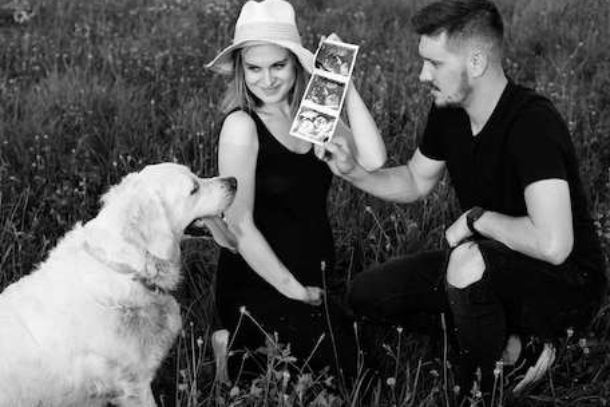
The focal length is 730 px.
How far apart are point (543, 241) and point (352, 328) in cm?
105

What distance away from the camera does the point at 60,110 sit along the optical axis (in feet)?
17.9

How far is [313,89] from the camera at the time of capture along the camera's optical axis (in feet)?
11.7

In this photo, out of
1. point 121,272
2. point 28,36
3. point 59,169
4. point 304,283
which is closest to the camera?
point 121,272

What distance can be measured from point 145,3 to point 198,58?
206 centimetres

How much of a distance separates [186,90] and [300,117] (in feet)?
8.83

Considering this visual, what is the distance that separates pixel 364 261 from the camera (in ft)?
14.2

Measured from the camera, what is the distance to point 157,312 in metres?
3.18

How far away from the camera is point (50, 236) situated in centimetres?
424

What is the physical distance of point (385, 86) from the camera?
19.0 ft

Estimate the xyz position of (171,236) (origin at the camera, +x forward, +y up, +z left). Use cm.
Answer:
(311, -14, 57)

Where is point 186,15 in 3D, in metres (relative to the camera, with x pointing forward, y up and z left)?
(7.61, 1.94, 1.23)

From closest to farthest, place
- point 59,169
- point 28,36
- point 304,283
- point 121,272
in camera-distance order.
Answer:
point 121,272, point 304,283, point 59,169, point 28,36

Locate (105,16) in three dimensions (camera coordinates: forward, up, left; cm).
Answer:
(751, 192, 206)

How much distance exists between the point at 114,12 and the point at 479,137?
5.38 meters

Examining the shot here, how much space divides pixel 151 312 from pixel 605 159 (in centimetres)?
365

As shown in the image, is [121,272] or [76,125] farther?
[76,125]

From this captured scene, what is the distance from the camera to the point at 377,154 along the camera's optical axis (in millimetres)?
3826

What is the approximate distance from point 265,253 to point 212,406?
2.66 feet

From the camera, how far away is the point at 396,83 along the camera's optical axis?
20.0 feet

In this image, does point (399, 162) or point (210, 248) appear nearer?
point (210, 248)

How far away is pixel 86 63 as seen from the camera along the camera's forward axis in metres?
6.31

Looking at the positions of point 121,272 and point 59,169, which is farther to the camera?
point 59,169
